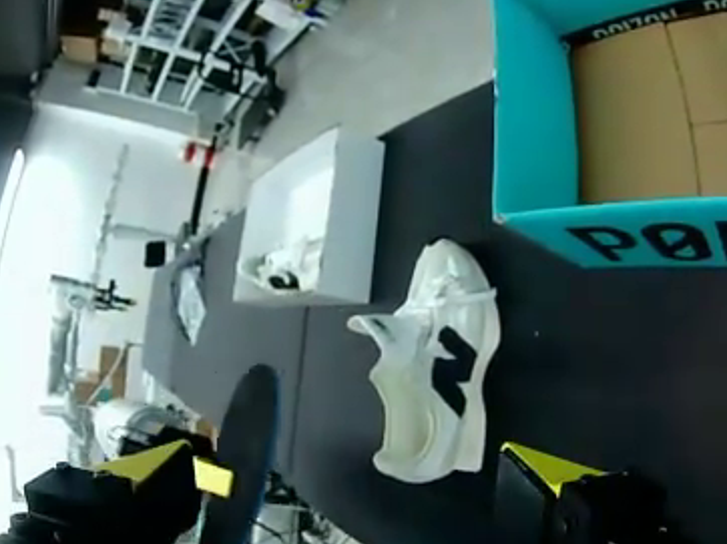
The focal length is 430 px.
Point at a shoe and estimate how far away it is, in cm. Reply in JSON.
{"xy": [430, 378], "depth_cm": 43.5}
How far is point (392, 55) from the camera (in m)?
2.169
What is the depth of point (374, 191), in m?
0.704
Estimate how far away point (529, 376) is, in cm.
43.1
